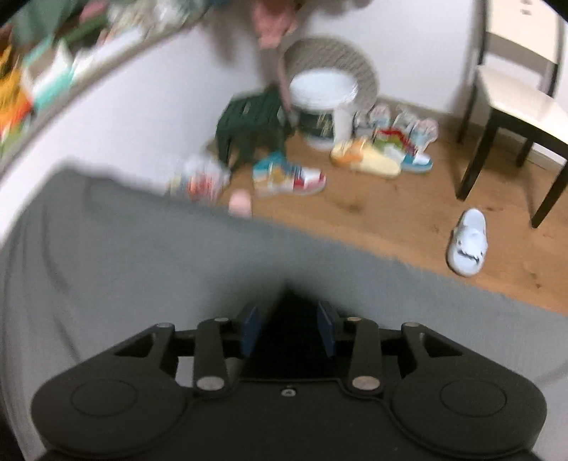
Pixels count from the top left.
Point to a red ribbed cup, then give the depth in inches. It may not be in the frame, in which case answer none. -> none
What's the distance from my viewpoint to the slipper at <469, 245>? Answer in inches. Reply in plain English. It may not be in the frame, in which case answer none. -> Roughly 24.7 in.
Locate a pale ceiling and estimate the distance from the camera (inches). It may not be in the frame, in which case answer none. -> none
the depth at pixel <281, 253>? Answer in inches. Reply in plain English. -> 9.1 in, roughly.
